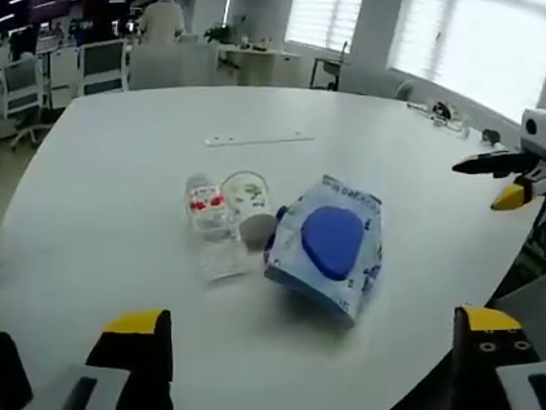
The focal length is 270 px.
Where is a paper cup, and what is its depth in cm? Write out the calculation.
Position in the image: (244, 188)
Edges: (237, 172), (266, 239)
Span in pixels = √((266 − 237)² + (239 − 172)²) = 73 px
Real span ≈ 10.2 cm
Distance = focal length × real span / span in pixels = 270 × 10.2 / 73 = 37.7 cm
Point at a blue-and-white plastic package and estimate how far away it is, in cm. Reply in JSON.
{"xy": [323, 253], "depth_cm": 29.9}
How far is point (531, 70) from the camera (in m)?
1.589
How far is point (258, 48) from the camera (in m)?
3.263
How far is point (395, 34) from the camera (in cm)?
260.5
